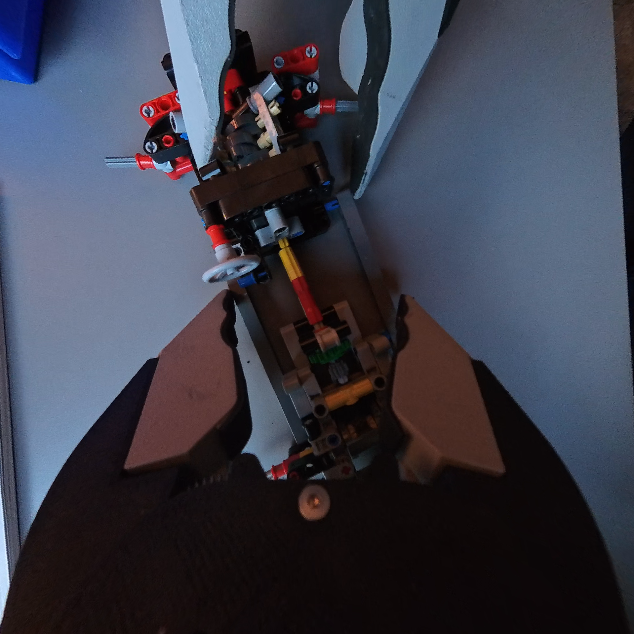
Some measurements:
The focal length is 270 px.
When you look at this picture and think about how far things are from the camera, which would you say is nearer, the brick-built chassis at <260, 181> or the table at <480, 240>?
I'd say the brick-built chassis.
Depth of point <467, 438> from the viewer?
Point <467, 438> sits about 65 millimeters away.
How far is point <491, 339> from me, looking through this camera?
Maybe 162 millimeters.
The table at <480, 240> to the brick-built chassis at <260, 181>, how far?
Just about 135 millimeters.
